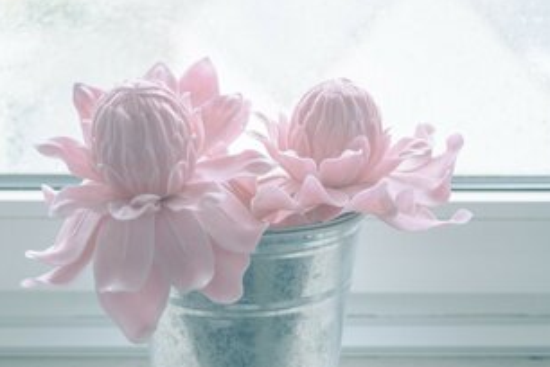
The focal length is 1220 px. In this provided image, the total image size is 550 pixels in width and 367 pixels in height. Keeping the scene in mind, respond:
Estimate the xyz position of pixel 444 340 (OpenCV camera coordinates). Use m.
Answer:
(0.12, 0.11, 0.87)

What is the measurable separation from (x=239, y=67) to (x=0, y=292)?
0.23m

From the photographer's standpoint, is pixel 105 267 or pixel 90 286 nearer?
pixel 105 267

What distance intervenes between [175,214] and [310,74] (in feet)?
0.93

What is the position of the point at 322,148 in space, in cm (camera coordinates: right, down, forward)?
(3, -2, 67)

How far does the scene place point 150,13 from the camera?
2.86 ft

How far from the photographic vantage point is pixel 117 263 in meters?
0.62

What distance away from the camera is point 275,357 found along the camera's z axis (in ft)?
2.28

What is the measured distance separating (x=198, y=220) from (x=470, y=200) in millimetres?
285

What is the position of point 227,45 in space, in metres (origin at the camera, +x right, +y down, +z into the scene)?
(-0.03, -0.10, 0.88)

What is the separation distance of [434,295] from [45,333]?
28 centimetres

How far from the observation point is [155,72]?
2.27 ft

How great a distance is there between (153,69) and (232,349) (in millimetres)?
165

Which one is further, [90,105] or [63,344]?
[63,344]

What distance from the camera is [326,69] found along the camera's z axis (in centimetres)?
88

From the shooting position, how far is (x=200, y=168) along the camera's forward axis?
0.65 m

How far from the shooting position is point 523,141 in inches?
35.1

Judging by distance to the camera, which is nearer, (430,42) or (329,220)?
(329,220)

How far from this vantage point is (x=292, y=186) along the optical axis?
2.21 feet

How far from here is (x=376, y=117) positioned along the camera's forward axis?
2.21ft

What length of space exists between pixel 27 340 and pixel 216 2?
0.28 m
